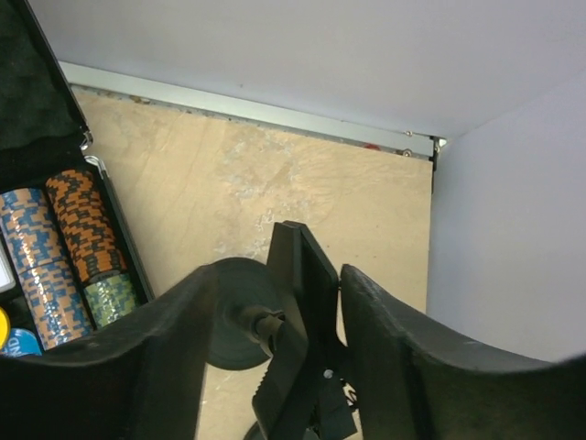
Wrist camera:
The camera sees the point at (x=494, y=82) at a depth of 38.1 cm.
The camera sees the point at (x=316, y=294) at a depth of 13.1 cm.
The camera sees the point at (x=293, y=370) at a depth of 13.8 cm.
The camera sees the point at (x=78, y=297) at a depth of 33.2 cm.
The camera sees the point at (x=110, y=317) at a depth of 32.7 cm.
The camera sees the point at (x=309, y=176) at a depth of 44.4 cm.
